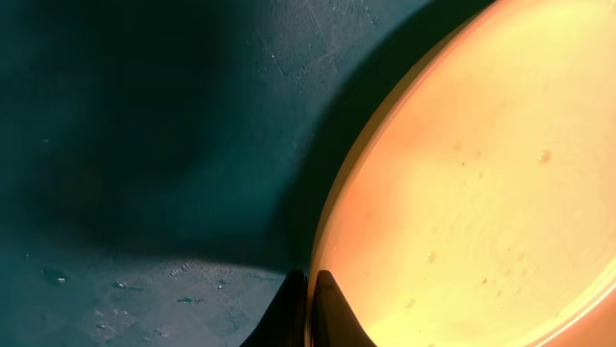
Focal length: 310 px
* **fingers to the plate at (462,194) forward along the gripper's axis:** 0.022 metres
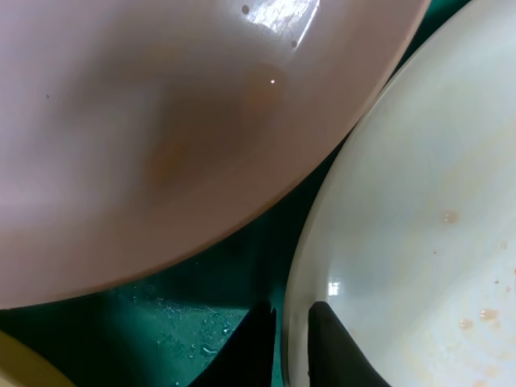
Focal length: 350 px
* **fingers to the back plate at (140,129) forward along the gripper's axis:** 0.011 metres
